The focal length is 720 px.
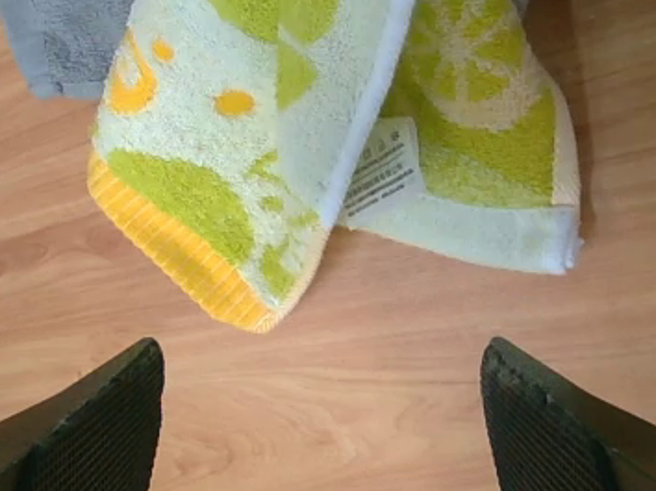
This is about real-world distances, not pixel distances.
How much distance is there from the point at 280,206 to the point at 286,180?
0.028 meters

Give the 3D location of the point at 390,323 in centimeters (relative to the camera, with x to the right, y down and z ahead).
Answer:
(2.0, 2.5, 22.6)

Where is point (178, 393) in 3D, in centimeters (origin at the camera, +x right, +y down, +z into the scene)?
(-5.8, 5.8, 28.0)

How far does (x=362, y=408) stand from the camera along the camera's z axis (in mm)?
244

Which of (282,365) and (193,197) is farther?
(282,365)

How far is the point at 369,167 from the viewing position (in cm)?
18.5

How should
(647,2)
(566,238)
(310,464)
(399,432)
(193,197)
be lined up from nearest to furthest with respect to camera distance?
(647,2), (566,238), (193,197), (399,432), (310,464)

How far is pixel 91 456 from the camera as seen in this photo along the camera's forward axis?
101mm

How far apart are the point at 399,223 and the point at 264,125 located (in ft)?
0.154

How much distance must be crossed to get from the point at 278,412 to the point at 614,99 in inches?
6.19

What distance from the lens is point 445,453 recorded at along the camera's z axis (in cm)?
23.7

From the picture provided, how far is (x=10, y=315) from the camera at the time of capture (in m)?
0.307

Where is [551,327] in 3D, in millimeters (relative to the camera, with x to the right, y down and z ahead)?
(64, 23, 204)

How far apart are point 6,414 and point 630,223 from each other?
0.290m

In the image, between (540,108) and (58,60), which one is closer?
(540,108)

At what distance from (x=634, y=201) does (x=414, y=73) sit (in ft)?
0.213

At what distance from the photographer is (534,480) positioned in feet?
0.362

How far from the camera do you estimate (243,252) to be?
0.226 metres

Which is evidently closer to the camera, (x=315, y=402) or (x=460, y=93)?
(x=460, y=93)

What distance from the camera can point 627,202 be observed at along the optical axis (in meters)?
0.182

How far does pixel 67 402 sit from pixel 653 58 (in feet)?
0.478

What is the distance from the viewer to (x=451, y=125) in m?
0.173

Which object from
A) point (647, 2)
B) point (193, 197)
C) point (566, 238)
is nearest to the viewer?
point (647, 2)
